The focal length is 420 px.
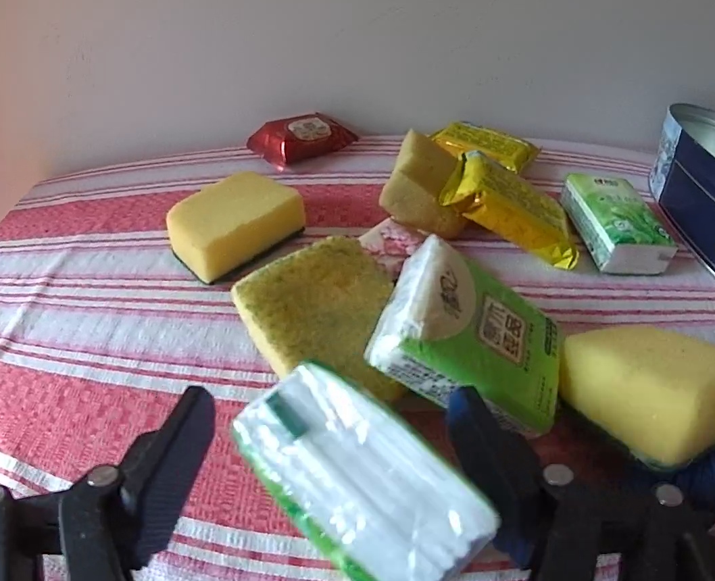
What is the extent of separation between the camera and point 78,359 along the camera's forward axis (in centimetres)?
17.9

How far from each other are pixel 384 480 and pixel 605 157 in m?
0.368

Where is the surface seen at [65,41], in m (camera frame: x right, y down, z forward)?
(-0.273, -0.238, 0.267)

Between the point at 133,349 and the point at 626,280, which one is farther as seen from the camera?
the point at 626,280

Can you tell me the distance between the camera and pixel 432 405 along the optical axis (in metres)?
0.158

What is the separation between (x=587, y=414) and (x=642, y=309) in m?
0.104

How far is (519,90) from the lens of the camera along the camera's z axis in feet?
1.047

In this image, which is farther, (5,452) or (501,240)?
(501,240)

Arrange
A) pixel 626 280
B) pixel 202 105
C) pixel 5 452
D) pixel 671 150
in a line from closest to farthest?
pixel 5 452, pixel 626 280, pixel 671 150, pixel 202 105

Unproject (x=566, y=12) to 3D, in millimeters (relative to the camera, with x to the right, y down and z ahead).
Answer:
(184, -235, 262)

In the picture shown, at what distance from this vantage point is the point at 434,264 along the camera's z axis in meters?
0.138

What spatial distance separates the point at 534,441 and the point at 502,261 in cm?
10.7

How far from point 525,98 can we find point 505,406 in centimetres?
30.7

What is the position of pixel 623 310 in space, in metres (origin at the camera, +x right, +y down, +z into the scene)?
(0.144, 0.011, 0.191)

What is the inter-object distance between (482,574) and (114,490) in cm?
11.5

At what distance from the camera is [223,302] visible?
0.205 meters

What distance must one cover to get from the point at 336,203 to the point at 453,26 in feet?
0.609

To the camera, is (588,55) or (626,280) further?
(588,55)

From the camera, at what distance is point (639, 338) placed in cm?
12.8

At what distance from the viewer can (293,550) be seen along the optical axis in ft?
0.393

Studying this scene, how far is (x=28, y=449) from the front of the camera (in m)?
0.139

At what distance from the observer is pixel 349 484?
7.2 centimetres

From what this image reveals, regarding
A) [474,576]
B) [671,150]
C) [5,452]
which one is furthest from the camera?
[671,150]
